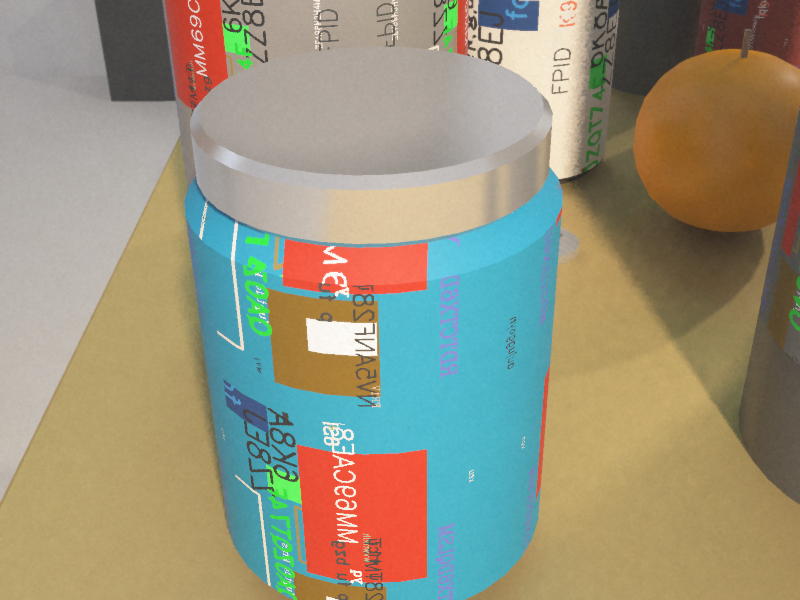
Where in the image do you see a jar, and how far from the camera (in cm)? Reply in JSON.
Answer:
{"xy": [377, 316], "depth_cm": 19.9}

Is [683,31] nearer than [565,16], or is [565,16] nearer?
[565,16]

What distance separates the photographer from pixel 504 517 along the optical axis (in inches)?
9.53

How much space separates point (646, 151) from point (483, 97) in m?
0.190

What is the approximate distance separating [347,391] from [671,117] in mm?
222

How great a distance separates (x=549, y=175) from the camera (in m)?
0.228

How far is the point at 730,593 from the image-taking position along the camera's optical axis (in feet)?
0.837

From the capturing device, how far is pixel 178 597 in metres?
0.256

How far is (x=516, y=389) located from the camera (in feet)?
0.735

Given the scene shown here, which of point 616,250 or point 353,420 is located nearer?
point 353,420

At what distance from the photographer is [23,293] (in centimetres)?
216.9

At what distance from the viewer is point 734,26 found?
44.5cm

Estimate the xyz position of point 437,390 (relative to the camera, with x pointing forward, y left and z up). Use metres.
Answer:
(0.210, -0.008, -0.018)

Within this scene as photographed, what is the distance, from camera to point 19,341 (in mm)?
2018

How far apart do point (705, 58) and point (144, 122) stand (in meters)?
2.720

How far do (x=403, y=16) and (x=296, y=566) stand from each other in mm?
140

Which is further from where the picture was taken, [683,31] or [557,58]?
[683,31]

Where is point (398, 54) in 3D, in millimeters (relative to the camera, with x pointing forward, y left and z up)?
(245, 0, 57)
